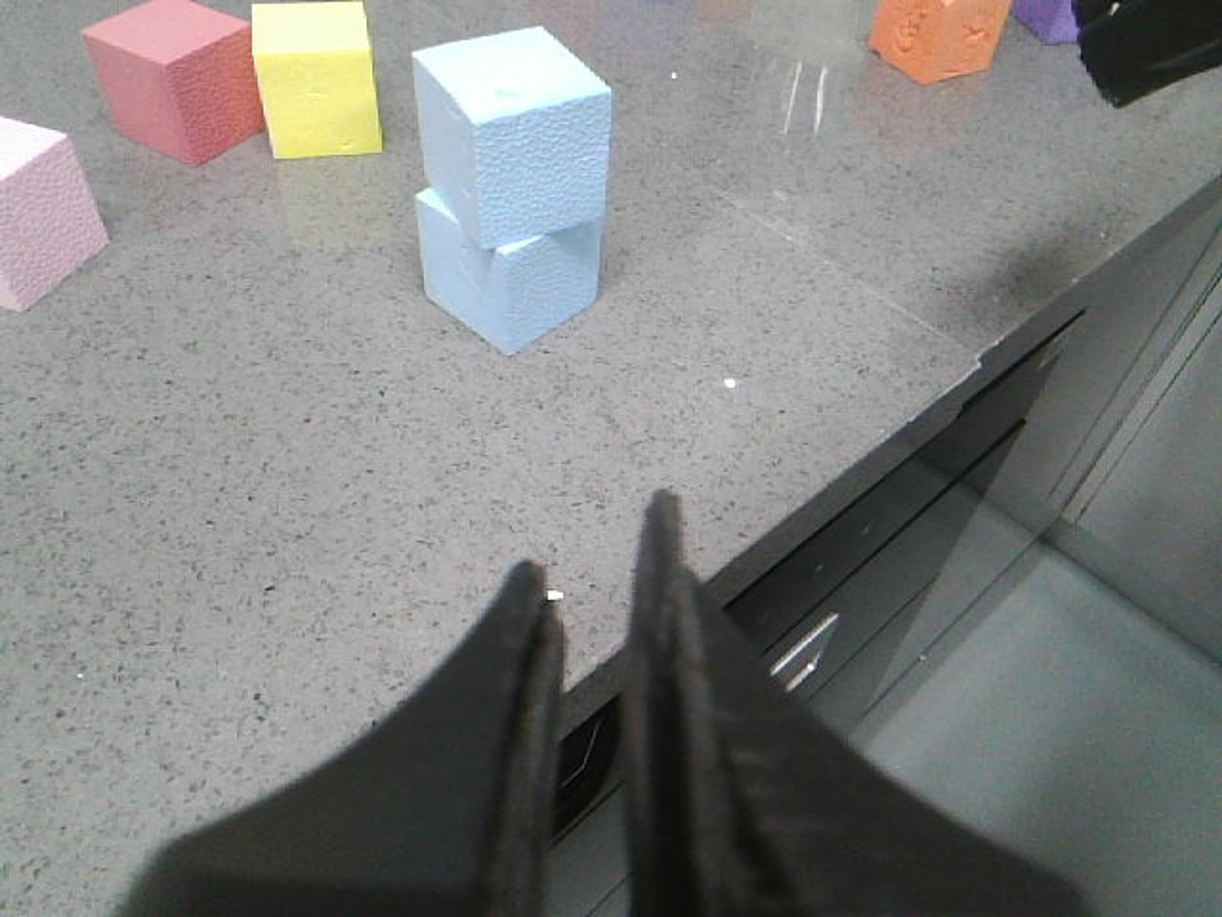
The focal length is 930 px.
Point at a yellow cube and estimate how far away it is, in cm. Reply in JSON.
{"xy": [312, 46], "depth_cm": 49.5}
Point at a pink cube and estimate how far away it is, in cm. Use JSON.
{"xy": [172, 58], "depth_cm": 48.0}
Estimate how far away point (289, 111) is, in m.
0.511
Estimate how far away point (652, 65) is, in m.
0.639
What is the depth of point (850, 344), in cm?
45.2
